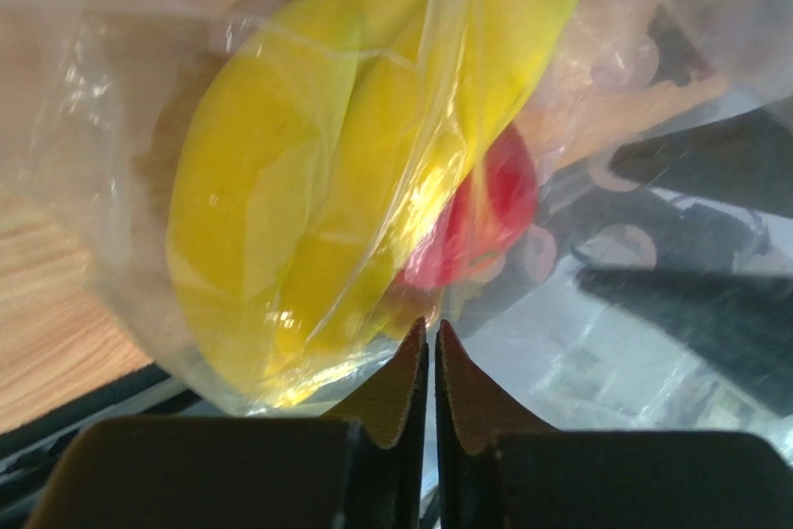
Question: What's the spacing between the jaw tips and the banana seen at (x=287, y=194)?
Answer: 6 cm from the fingertips.

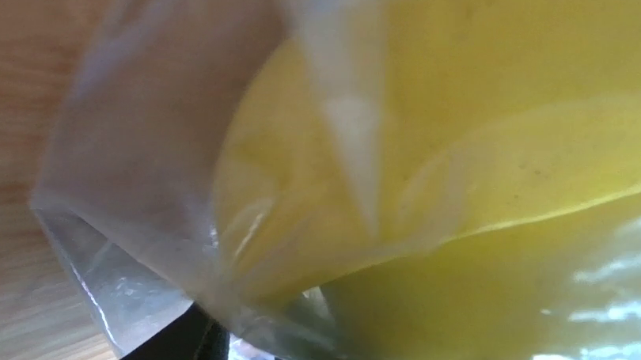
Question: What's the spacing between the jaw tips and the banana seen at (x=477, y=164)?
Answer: 7 cm from the fingertips.

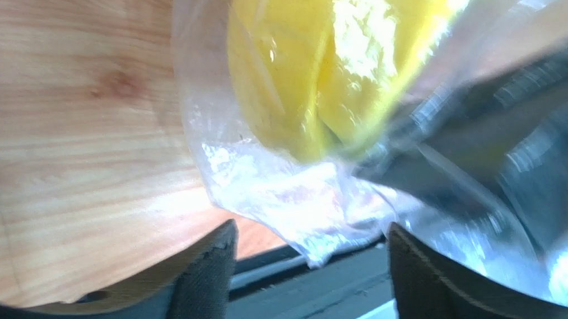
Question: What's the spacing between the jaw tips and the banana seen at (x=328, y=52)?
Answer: 7 cm from the fingertips.

